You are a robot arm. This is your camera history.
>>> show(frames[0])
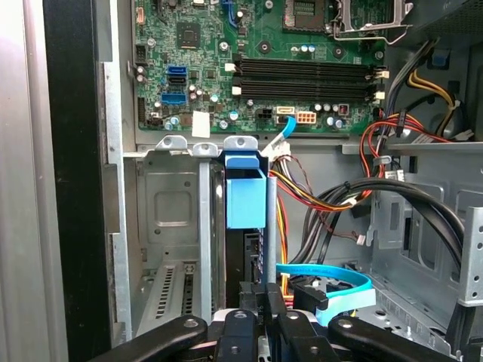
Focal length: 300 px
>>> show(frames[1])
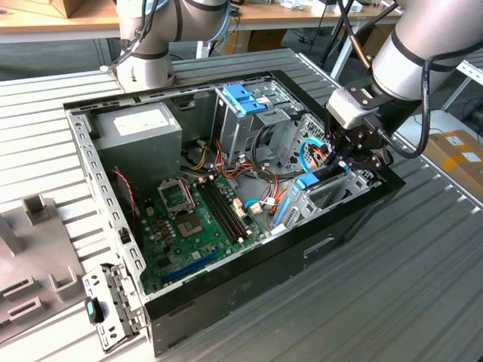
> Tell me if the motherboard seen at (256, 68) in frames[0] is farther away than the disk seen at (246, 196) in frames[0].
yes
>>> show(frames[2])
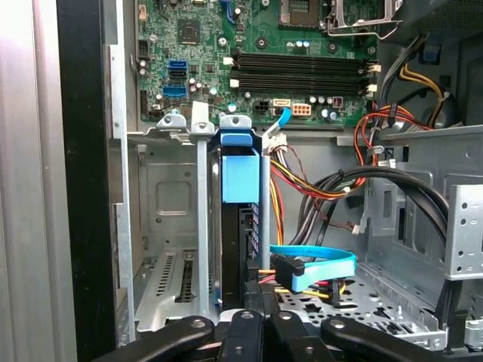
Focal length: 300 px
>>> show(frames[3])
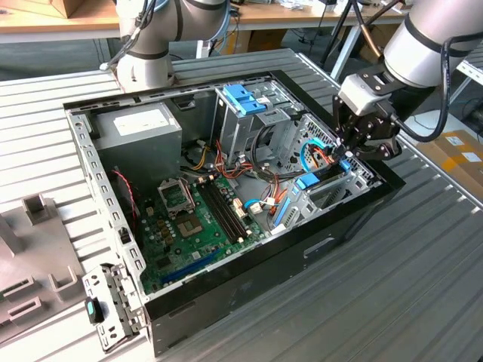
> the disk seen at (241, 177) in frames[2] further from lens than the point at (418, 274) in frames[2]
no
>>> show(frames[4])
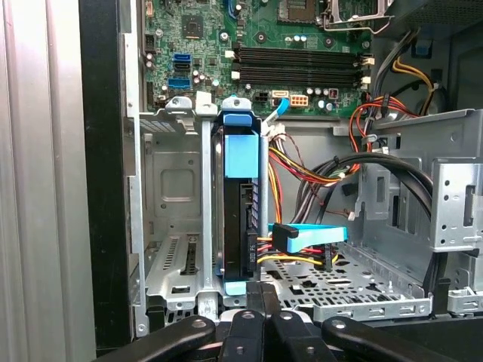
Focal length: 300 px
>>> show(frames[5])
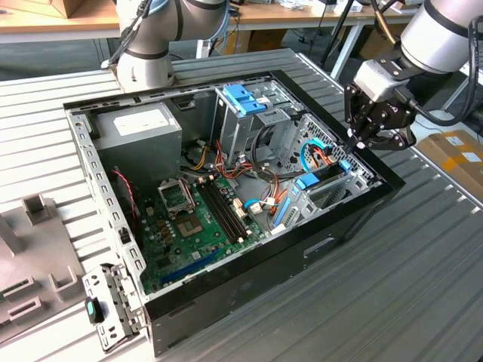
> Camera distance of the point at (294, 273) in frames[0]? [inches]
8.7
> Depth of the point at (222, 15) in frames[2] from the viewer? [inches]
11.5
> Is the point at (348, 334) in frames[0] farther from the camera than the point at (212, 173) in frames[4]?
no
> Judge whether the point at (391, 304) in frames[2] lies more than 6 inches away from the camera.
yes
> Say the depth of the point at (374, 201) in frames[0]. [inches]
10.8
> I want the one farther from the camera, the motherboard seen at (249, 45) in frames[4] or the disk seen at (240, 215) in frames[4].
motherboard
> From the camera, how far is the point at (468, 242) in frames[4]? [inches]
8.1
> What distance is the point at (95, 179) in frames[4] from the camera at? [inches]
6.2
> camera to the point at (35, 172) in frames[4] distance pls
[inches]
12.5
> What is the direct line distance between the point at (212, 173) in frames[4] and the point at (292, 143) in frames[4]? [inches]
6.9
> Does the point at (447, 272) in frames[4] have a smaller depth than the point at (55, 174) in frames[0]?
no
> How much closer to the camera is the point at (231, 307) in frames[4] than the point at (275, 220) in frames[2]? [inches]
5.2
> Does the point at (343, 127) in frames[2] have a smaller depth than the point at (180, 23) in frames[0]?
no
